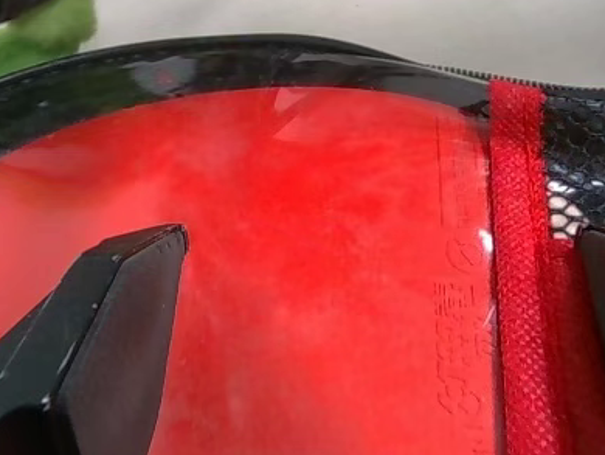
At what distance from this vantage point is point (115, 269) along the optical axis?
3.03 inches

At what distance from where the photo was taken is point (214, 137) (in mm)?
141

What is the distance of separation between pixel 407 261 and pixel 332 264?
0.014 metres

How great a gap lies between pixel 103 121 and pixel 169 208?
0.119 ft

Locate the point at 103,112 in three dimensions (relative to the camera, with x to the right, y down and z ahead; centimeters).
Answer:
(-4.9, -2.9, 15.3)

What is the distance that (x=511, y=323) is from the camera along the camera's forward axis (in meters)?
0.098

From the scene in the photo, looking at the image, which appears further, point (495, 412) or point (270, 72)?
point (270, 72)

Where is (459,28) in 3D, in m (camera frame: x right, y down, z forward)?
(0.046, -0.058, 0.175)

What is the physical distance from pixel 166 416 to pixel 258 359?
1.7 cm

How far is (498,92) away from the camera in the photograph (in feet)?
0.407

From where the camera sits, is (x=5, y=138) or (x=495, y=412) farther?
(x=5, y=138)

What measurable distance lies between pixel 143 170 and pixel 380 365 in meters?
0.071

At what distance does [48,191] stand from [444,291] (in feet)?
0.294

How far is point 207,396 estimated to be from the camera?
10.3 centimetres

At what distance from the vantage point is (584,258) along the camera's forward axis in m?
0.099

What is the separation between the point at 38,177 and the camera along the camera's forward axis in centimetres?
14.2

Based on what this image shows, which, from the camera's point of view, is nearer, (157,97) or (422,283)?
(422,283)

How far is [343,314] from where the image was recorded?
0.354ft

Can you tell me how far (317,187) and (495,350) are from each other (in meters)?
0.049

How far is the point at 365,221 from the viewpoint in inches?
4.69

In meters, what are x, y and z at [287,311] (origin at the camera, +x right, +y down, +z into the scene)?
(-0.003, 0.015, 0.110)
